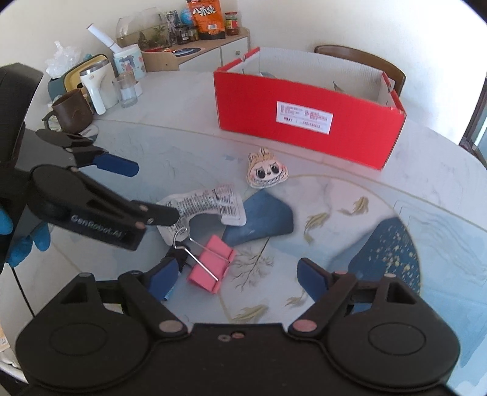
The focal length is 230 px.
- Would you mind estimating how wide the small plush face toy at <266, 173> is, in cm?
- 4.4 centimetres
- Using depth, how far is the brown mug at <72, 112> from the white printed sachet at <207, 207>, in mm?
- 446 millimetres
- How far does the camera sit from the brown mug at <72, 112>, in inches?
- 15.6 inches
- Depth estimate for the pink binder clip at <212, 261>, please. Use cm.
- 20.8 centimetres
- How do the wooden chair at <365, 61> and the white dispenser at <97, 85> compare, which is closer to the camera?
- The white dispenser
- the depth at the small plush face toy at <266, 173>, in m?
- 0.272 metres
